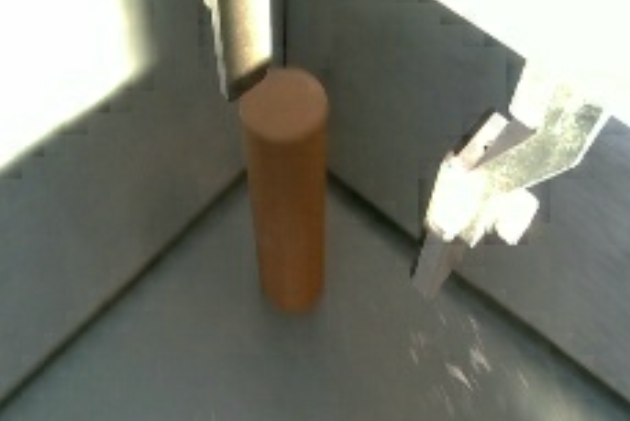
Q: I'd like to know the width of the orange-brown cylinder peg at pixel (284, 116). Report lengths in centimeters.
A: Roughly 3.4 cm.
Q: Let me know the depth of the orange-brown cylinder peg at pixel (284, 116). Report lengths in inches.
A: It's 7.5 in away.
